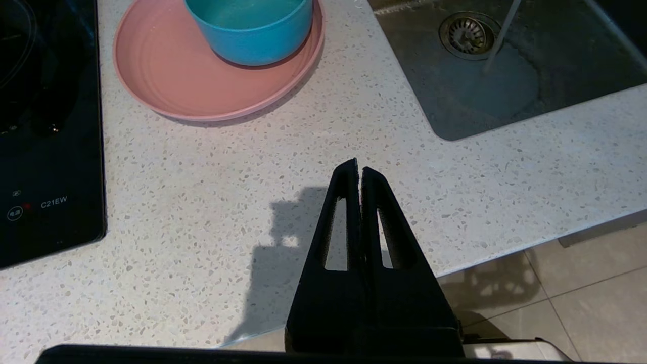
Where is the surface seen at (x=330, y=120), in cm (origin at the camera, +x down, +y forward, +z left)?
(-5.9, 29.4, -0.4)

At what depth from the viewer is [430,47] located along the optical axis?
32.2cm

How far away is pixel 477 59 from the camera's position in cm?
31.3

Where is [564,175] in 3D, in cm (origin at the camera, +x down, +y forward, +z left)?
(-0.9, 27.1, -19.5)

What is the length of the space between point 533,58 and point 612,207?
0.148 metres

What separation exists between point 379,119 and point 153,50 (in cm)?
23.5

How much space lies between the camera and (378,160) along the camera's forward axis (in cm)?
27.7

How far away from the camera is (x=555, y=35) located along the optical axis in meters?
0.322

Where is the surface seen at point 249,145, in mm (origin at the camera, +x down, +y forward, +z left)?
(-35, 289, 66)

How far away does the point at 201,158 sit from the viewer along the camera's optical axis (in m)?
0.287

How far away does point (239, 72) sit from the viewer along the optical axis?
319 millimetres

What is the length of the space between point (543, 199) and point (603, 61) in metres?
0.155

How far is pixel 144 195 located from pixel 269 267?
0.125 meters

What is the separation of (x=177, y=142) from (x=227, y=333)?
16.8cm

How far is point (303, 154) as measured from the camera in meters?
0.283

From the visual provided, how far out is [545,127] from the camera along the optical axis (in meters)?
0.288

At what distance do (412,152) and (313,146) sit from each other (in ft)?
0.273

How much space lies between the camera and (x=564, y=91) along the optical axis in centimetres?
29.6
